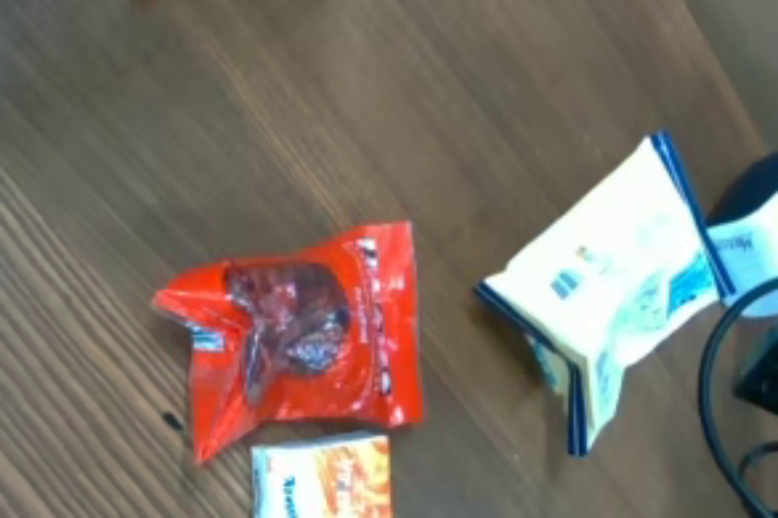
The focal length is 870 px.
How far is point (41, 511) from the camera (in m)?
0.400
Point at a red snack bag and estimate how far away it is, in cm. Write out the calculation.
Pixel: (304, 320)
Edge pixels: (281, 257), (309, 417)
Size in the image = √((309 - 281)² + (417 - 257)²) = 162 px
Real size ≈ 8.4 cm
Distance = focal length × real size / size in the image = 870 × 8.4 / 162 = 45.1 cm
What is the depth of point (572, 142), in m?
0.603
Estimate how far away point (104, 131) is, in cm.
43.2
